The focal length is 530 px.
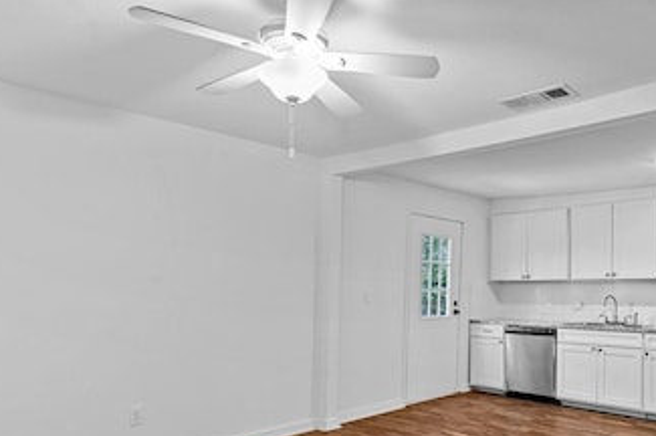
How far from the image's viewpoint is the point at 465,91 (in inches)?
125

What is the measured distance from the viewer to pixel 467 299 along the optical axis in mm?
6420

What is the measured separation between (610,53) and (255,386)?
3493 millimetres

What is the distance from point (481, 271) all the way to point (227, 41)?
5284mm

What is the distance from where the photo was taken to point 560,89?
3020 mm

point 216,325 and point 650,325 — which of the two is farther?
point 650,325

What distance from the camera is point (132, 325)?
3.85 meters

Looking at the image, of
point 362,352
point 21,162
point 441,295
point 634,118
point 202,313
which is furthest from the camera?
point 441,295

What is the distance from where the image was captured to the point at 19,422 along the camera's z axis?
334 cm

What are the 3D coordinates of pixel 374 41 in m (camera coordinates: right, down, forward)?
(0.25, -0.82, 2.66)

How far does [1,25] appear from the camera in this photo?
282 cm

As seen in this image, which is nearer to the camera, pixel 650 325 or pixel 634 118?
pixel 634 118

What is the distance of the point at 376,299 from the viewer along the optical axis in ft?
17.6

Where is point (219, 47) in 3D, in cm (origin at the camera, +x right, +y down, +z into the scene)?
(-50, -81, 286)

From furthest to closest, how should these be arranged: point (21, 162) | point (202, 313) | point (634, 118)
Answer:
point (202, 313)
point (21, 162)
point (634, 118)

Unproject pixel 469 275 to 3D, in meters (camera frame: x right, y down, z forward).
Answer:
(1.80, 0.73, 6.45)

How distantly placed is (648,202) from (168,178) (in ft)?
15.4

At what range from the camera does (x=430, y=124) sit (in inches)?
150

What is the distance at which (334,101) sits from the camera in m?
2.76

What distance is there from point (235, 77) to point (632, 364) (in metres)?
4.63

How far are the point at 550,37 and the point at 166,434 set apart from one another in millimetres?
3555

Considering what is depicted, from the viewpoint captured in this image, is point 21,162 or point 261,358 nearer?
point 21,162

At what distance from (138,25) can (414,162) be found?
235cm
